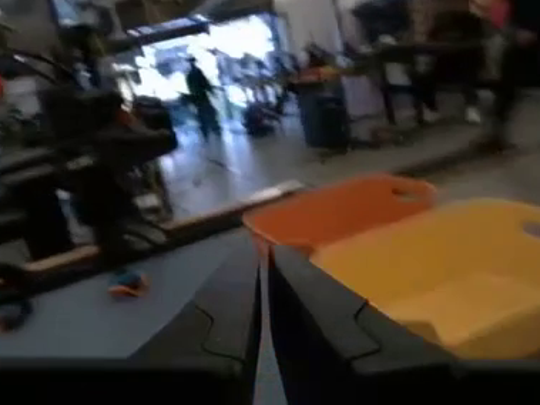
1. How far should the end effector advance along its axis to be level with the yellow bin seen at (482, 273)? [centimetres] A rough figure will do.
30 cm
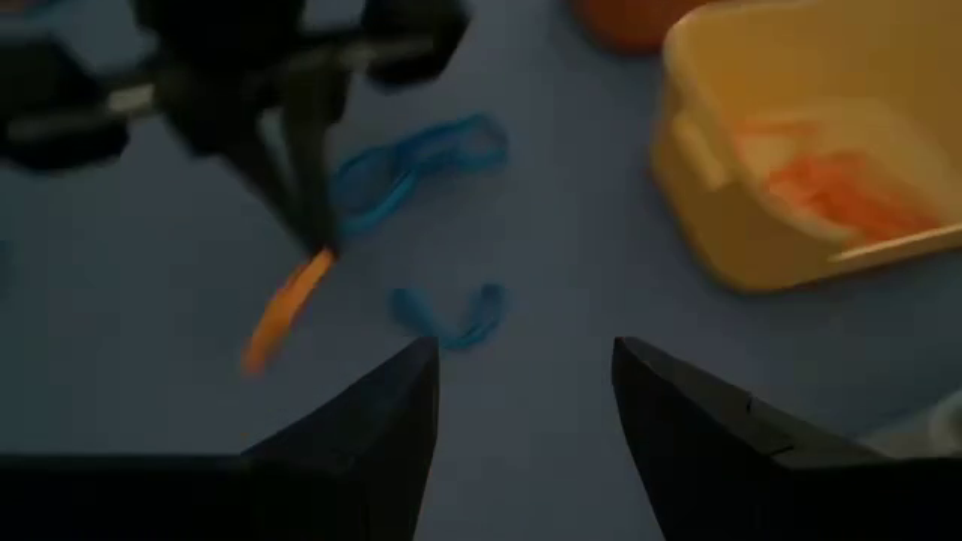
2. How far should the end effector advance along its axis to be level with the yellow bin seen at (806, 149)? [centimetres] A rough figure will do.
22 cm
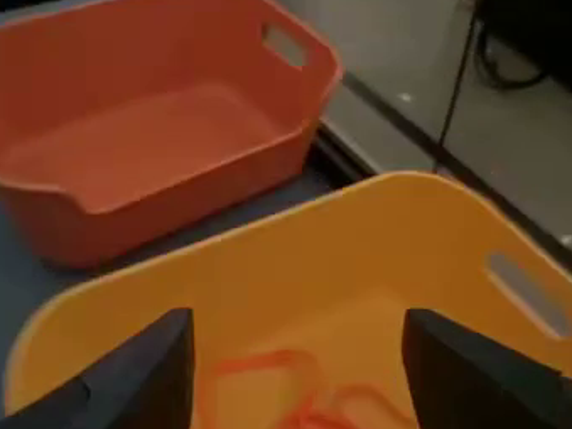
3. How far should the end effector advance along its axis to be level with the orange basket seen at (130, 108)? [centimetres] A rough figure will do.
30 cm
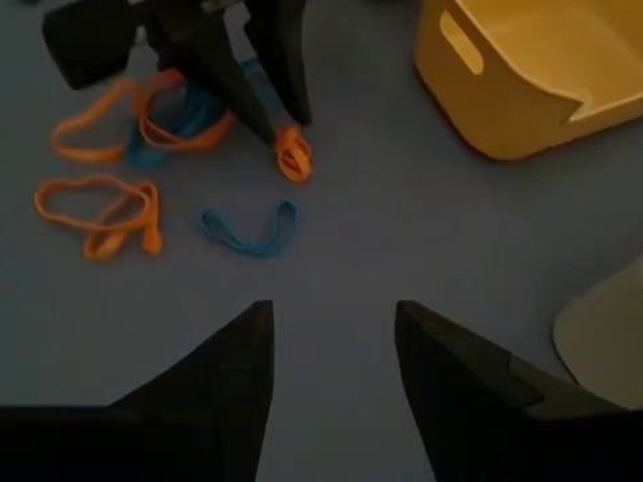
4. How far should the end effector advance along its axis to be level with the yellow bin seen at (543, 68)? [centimetres] A rough figure will do.
27 cm
